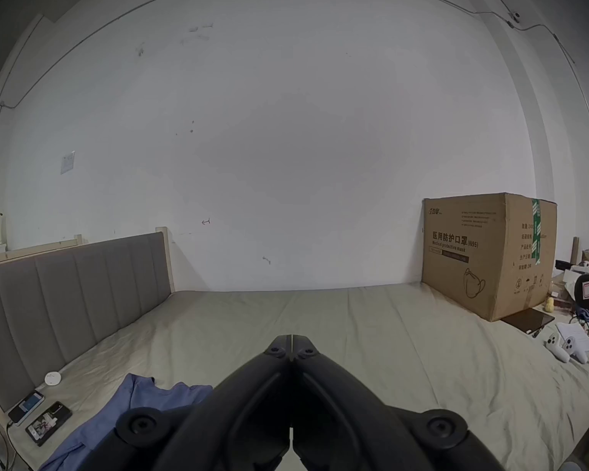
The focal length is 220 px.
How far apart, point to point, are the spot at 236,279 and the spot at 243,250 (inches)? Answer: 6.8
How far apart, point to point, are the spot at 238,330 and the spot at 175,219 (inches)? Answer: 30.8
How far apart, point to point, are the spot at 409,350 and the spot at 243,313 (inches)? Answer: 25.5
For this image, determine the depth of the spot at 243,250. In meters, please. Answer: 1.163
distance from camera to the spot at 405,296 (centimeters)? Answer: 95.2
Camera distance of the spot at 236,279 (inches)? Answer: 46.3
